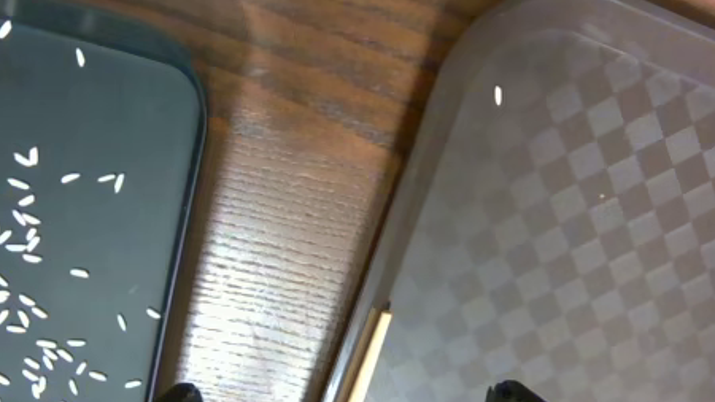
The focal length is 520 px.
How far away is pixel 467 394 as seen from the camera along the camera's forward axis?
0.718ft

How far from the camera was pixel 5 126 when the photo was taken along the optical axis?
17.8 cm

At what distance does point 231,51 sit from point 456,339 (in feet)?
0.469

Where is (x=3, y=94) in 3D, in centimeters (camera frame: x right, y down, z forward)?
(-12.2, -3.7, 17.6)

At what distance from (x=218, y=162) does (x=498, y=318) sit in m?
0.128

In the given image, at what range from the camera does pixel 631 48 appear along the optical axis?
0.196 m

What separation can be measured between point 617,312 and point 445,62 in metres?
0.128

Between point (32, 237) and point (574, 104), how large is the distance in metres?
0.209

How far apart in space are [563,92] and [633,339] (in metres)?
0.111

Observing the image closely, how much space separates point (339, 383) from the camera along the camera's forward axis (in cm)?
21.1

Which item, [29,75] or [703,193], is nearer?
[29,75]

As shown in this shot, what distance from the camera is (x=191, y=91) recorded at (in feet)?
0.599

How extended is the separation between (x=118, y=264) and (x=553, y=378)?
186 millimetres

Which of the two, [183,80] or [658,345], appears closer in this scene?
[183,80]

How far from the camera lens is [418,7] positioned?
188 mm

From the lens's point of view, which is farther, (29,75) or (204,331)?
(204,331)

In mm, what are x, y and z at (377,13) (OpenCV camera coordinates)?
(7, -66, 187)

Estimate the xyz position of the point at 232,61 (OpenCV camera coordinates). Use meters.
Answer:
(-0.044, -0.050, 0.185)

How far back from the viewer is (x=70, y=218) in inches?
7.36

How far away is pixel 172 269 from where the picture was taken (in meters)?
0.195

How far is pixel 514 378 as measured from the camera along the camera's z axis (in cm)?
21.9
